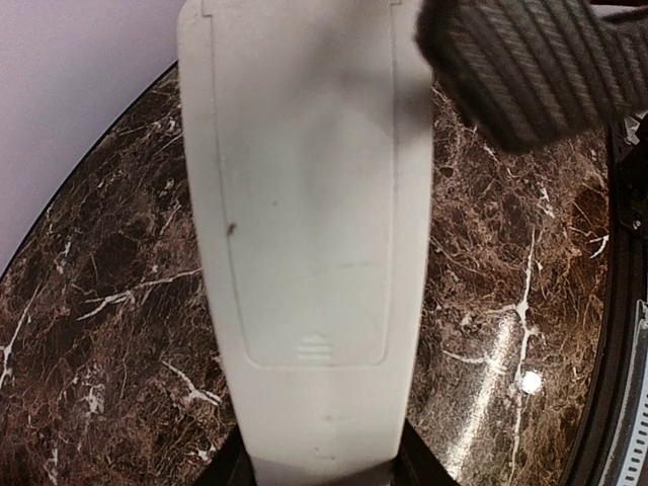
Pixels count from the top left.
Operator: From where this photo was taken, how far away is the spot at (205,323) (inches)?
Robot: 12.5 in
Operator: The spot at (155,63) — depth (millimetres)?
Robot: 490 mm
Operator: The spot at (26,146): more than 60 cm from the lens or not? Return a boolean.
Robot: false
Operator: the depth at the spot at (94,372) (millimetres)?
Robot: 296 mm
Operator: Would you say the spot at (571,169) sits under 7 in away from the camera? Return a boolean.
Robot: false
